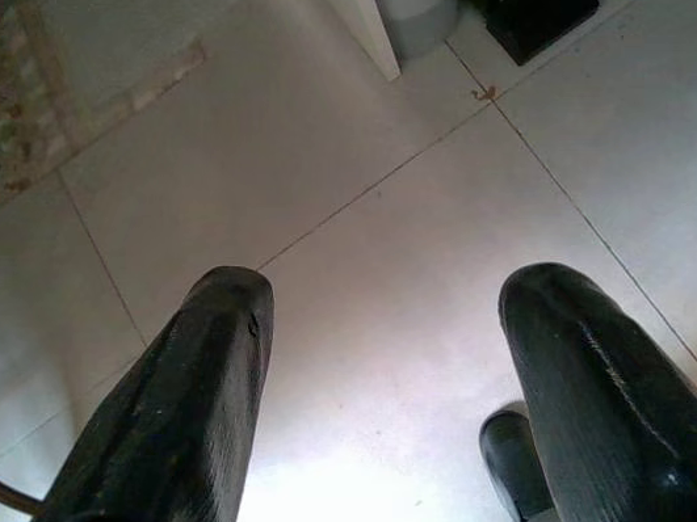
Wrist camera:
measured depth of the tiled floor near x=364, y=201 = 68.7 cm
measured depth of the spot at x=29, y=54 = 87.2 cm
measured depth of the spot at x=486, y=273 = 63.6 cm
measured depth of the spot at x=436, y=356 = 63.8 cm
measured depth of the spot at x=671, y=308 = 58.1 cm
